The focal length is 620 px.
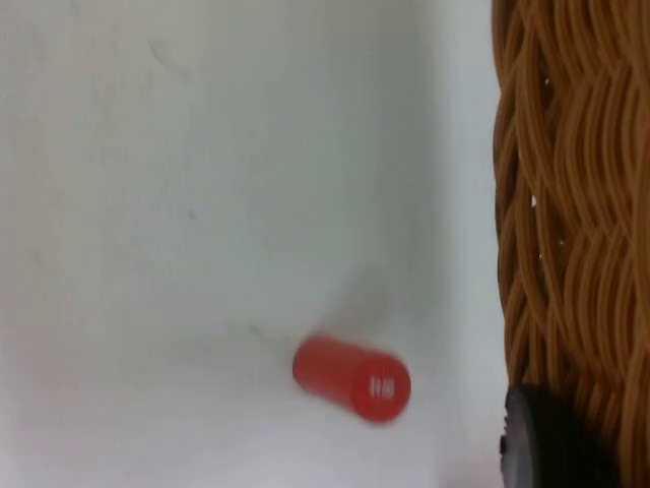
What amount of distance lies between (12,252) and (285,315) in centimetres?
11.8

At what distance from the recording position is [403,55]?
12.96 inches

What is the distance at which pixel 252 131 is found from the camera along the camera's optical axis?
292 millimetres

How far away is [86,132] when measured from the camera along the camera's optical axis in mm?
261

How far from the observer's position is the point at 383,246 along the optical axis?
1.051 ft

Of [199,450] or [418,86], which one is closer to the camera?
[199,450]

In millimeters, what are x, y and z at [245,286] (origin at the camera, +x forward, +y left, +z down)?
(288, 39, 14)

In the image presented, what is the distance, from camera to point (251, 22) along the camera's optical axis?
0.294m

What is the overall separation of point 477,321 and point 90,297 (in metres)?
0.201

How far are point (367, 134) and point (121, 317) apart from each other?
14.9 cm

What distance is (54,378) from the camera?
0.251m

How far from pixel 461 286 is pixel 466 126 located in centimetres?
8.8

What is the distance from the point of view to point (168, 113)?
27.6 cm

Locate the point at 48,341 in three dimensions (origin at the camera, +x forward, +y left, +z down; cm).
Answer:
(25.1, 11.2, 3.4)

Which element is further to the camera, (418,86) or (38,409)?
(418,86)

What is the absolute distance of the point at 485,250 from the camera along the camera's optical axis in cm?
34.9

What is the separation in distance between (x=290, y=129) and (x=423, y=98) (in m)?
0.079

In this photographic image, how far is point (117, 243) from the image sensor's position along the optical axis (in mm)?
264

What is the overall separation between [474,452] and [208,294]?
6.80 inches

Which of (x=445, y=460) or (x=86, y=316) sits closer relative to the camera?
(x=86, y=316)

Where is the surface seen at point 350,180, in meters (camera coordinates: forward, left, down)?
(0.313, -0.011, -0.038)
